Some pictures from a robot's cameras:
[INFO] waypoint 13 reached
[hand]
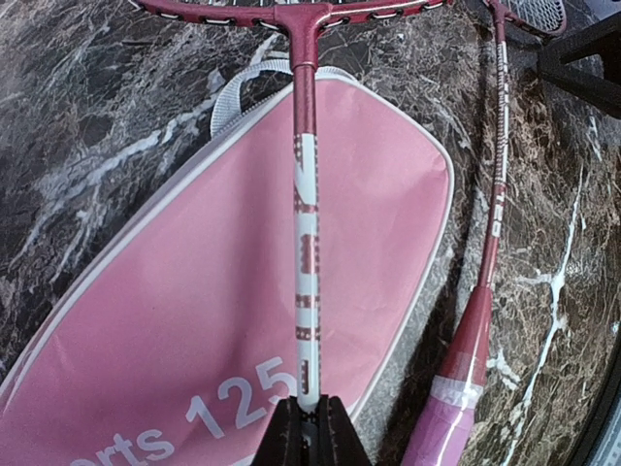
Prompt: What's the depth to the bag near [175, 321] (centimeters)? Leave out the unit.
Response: 10.3

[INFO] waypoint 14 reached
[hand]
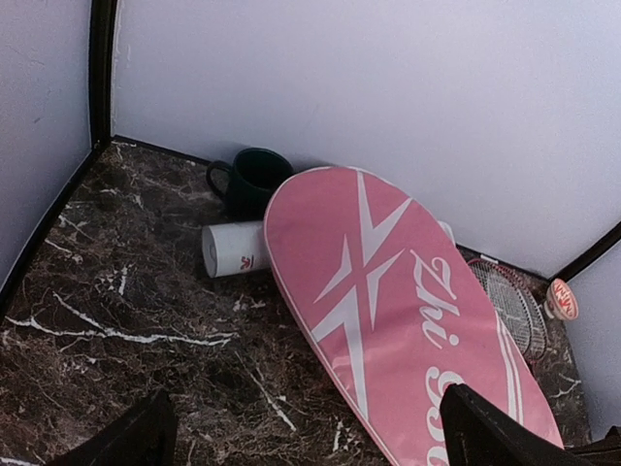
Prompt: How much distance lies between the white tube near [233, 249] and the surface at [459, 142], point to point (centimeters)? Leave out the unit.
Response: 40.9

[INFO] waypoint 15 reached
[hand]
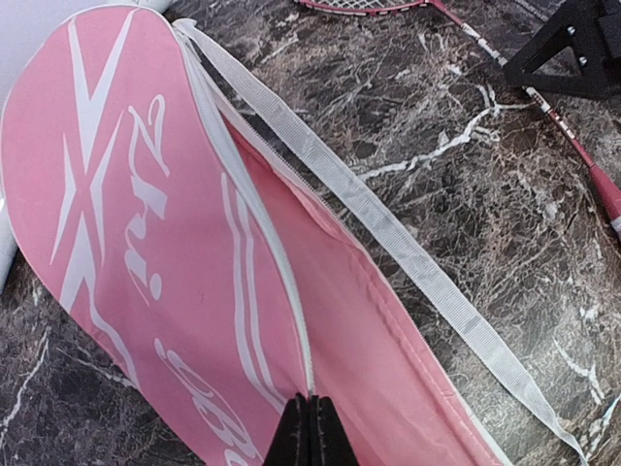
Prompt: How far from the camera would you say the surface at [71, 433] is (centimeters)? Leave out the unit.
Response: 20.8

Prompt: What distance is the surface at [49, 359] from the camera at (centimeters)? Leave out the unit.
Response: 23.1

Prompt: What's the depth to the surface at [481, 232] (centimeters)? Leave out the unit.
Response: 19.8

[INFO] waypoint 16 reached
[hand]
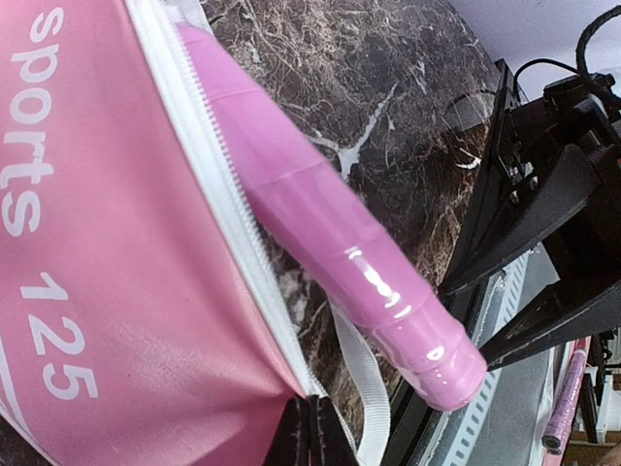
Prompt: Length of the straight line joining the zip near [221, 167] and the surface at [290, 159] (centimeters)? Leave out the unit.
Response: 1.8

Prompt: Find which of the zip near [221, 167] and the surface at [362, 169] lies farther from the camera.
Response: surface at [362, 169]

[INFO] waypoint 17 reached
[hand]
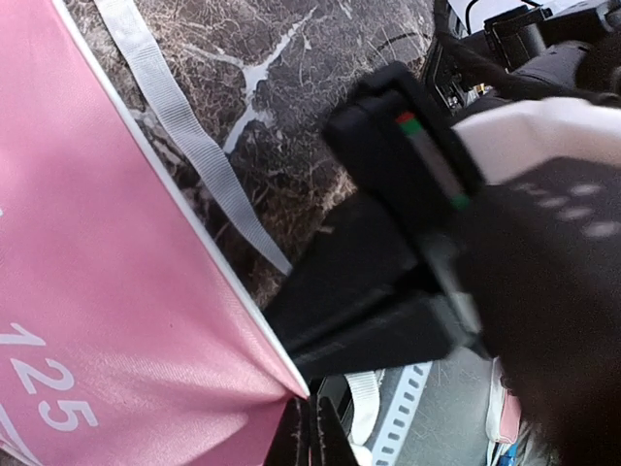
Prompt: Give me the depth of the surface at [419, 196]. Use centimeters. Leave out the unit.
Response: 7.6

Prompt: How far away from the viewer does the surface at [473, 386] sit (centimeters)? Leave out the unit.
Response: 29.9

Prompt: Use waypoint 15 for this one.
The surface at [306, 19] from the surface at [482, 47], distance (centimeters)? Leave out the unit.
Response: 17.0

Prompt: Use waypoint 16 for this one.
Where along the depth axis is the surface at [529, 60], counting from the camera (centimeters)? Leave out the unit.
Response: 44.1

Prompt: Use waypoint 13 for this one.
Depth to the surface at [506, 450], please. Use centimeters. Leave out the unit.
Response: 14.7

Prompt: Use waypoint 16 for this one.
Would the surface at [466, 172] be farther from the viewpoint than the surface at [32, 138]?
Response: yes

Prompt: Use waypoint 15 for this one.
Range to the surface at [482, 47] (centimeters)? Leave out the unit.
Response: 23.7

